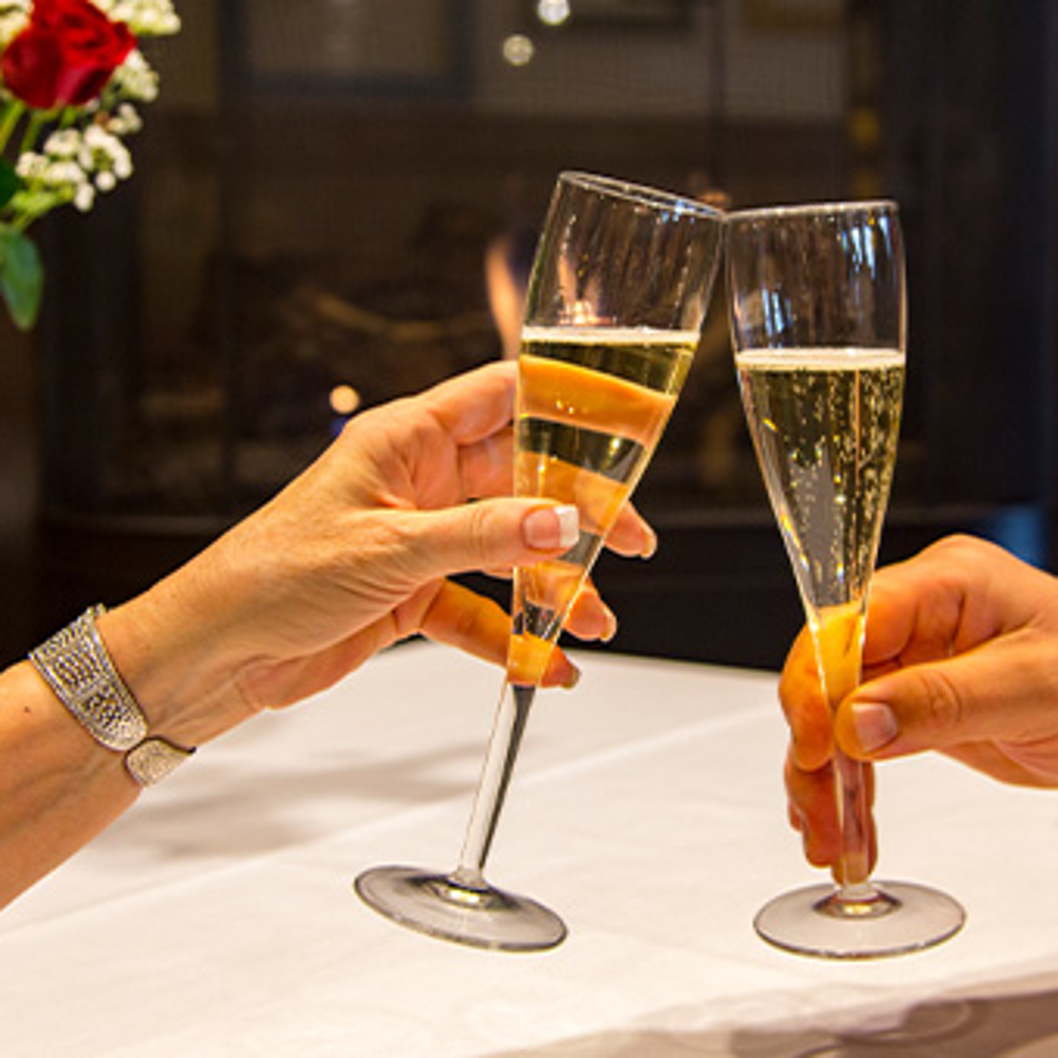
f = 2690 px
Not the pixel distance, the real one: how far is the champagne flute at (586, 465) from the silver bracelet at (104, 698) in inches? Digits only.
6.4

What length does the champagne flute at (586, 465) have in inches? Digits only.
9.1

